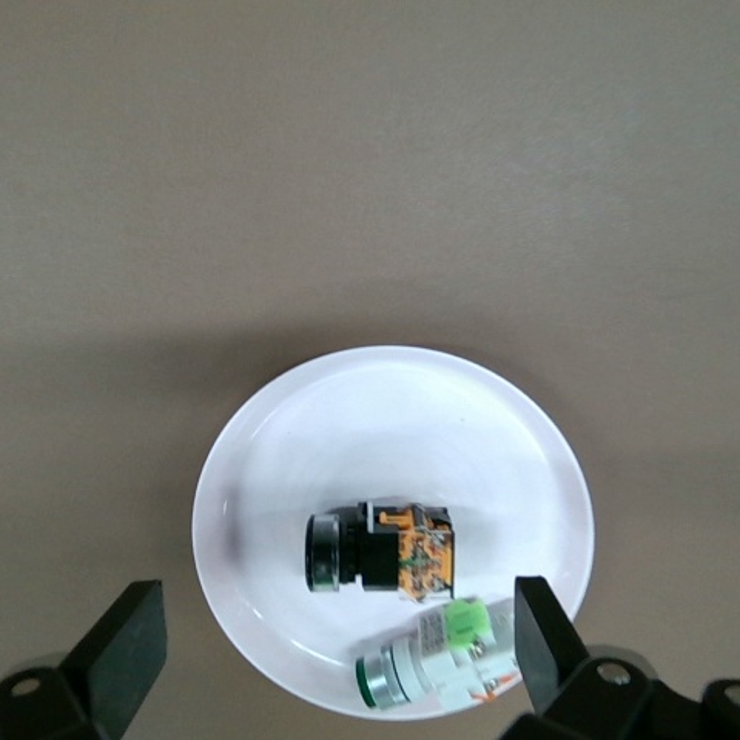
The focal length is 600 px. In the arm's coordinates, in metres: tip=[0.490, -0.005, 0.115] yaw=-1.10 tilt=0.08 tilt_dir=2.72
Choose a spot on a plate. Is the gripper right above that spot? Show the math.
Plate: at (383, 424)
Where the gripper would land: (368, 456)
Error right in the image ≈ 0.008 m
Error up in the image ≈ 0.015 m
Image right, in the arm's axes = (cos(yaw), sin(yaw)) = (cos(-1.10), sin(-1.10)) = (0.454, -0.891)
Image up, in the arm's axes = (-sin(yaw), cos(yaw)) = (0.891, 0.454)
Move = error right · image right + error up · image up = 0.008 · (0.454, -0.891) + 0.015 · (0.891, 0.454) = (0.017, 0.000) m
New position = tip + move = (0.490, -0.005) + (0.017, 0.000) = (0.507, -0.005) m
Distance to move = √(0.017² + 0.000²) = 0.017 m
Lined up (within 0.02 m)? 0.017 < 0.02, so yes
